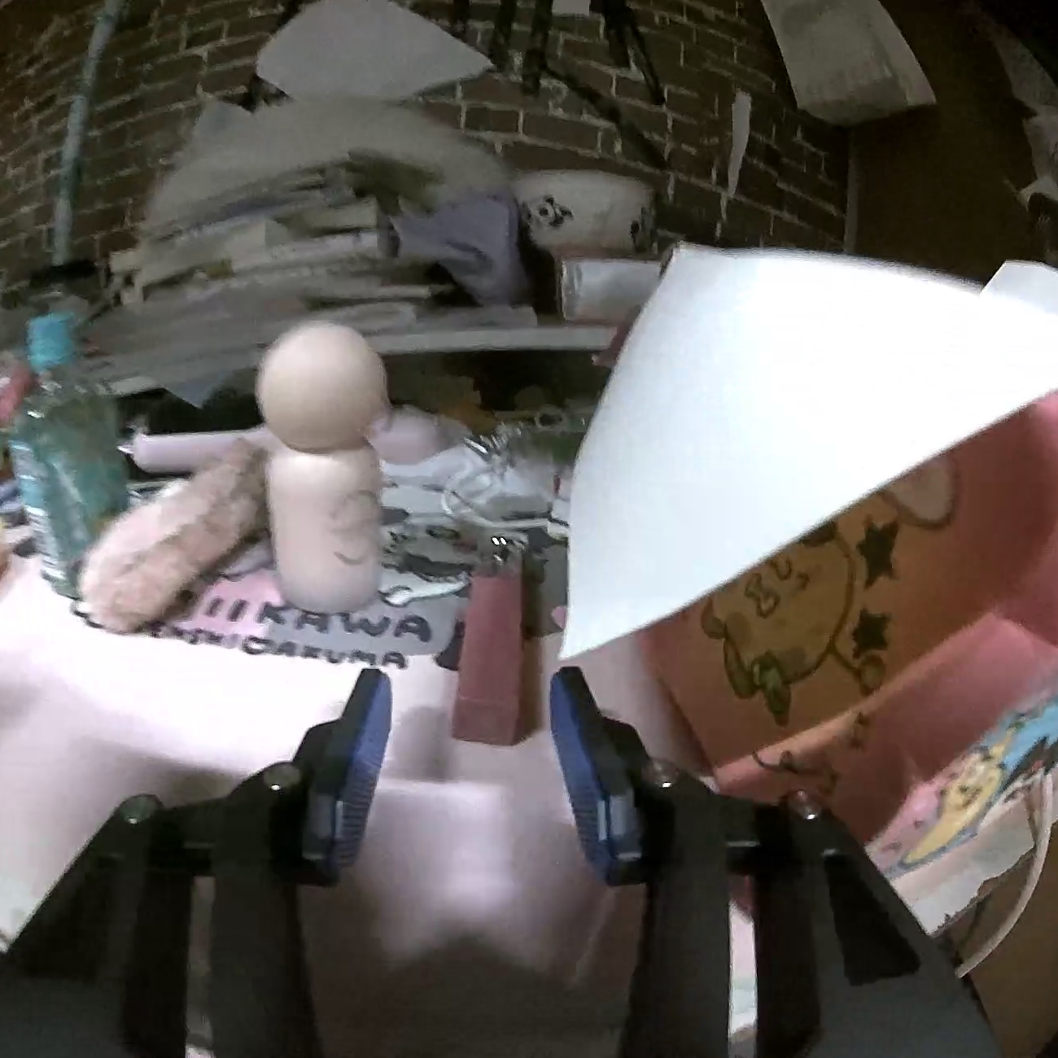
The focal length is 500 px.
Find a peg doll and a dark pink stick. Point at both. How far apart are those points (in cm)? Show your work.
Peg doll: at (322, 481), depth ≈ 15.2 cm
Dark pink stick: at (493, 660), depth ≈ 14.0 cm
Difference across the image ≈ 7.6 cm
Depth difference = 15.2 − 14.0 = 1.2 cm
Distance = √(difference across the image² + depth difference²) = √(7.6² + 1.2²) = 7.7 cm
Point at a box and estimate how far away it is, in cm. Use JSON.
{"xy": [880, 619], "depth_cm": 7.6}
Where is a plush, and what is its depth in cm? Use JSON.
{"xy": [172, 546], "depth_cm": 14.4}
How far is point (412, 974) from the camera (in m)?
0.076
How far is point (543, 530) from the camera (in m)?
0.247
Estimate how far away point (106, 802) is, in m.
0.095
